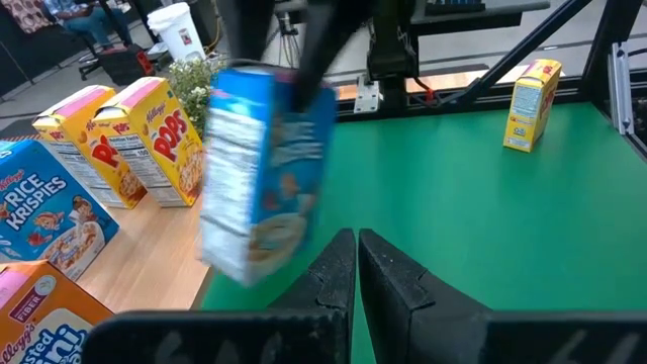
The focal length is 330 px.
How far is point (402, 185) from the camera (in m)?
0.534
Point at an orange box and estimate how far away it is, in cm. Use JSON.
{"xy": [51, 312], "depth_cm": 16.6}
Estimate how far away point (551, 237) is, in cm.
41.4
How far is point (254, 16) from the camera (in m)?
0.194
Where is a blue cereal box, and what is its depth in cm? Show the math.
Pixel: (268, 142)
Opposite edges: (248, 285), (277, 70)
Span in the image = √((277 − 248)² + (285 − 70)²) = 217 px
True span ≈ 11.9 cm
Depth = focal length × true span ÷ span in the image = 330 × 11.9 ÷ 217 = 18.1 cm
